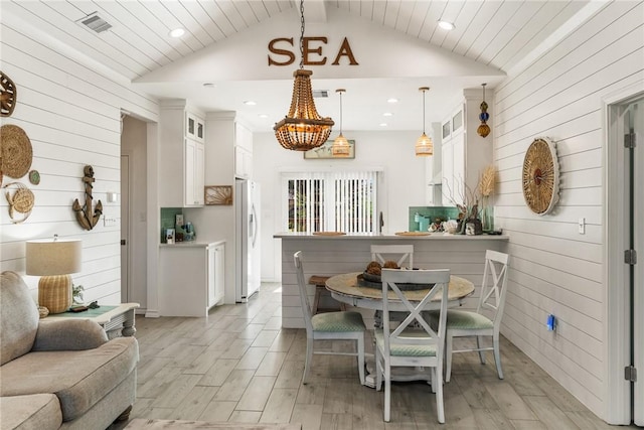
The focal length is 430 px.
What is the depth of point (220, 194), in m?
6.012
